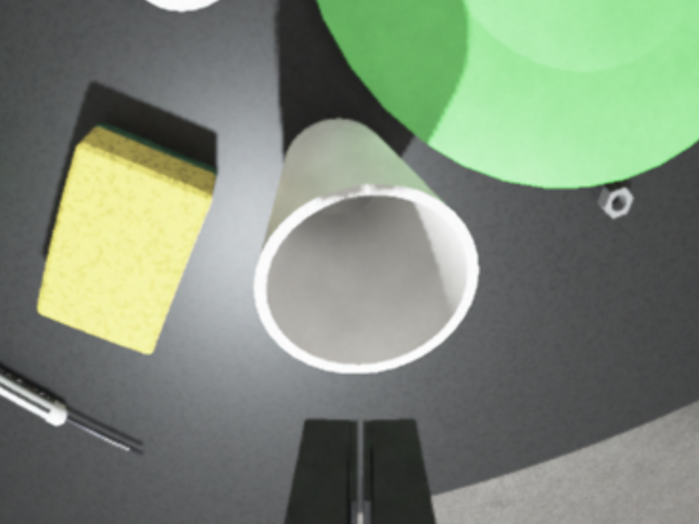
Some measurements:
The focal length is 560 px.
the cup at <359, 255> depth value	23 centimeters
fingers to the sponge at <124, 236> forward along the gripper's axis	11 centimeters
offset from gripper axis to the sponge at <124, 236>	10 centimeters left; 1 centimeter up
lateral move to align with the nut at <620, 204>	14 centimeters right
claw tip to the point at <340, 266> distance	12 centimeters
